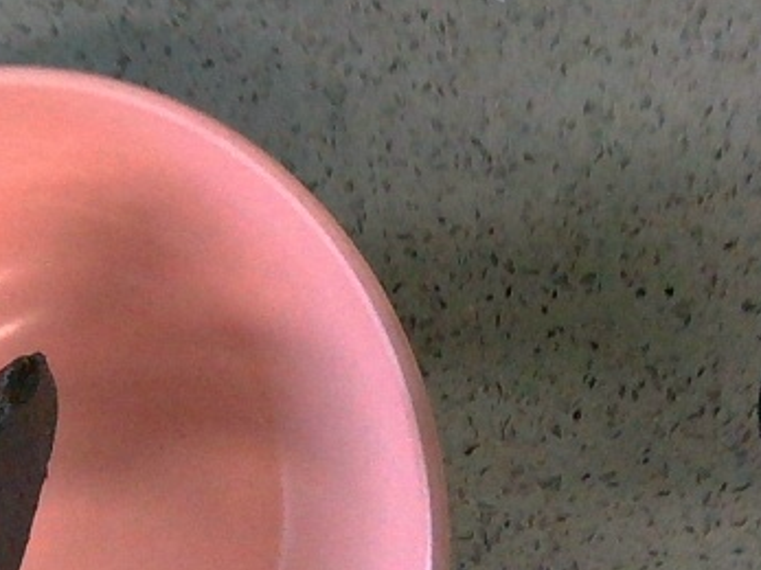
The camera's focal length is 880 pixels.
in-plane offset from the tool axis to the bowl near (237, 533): 2.2 cm to the left and 7.1 cm down
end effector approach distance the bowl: 3.3 cm
